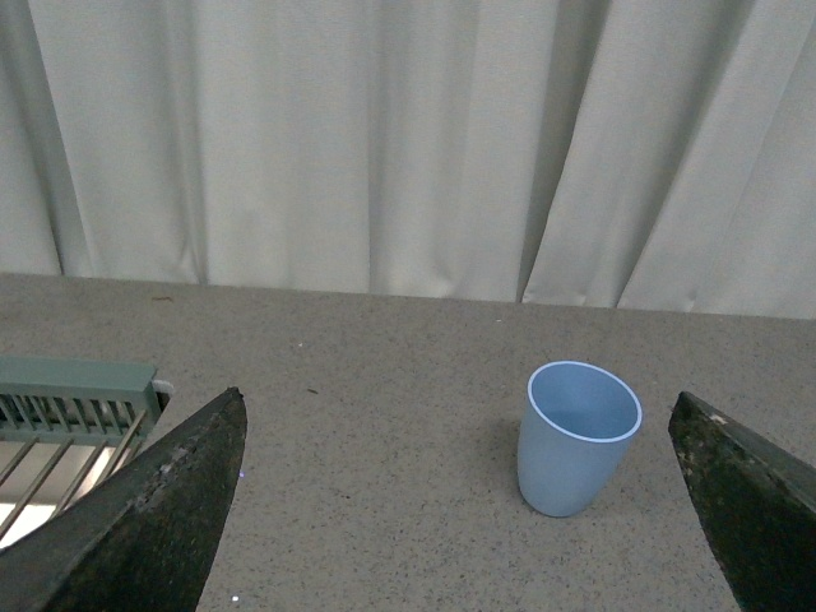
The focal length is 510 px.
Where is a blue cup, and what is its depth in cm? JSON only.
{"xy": [575, 437], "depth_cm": 32.7}
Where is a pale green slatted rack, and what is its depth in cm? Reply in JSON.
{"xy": [72, 399], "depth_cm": 47.4}
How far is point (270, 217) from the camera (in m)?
0.602
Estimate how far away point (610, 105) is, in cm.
51.2
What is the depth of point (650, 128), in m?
0.543
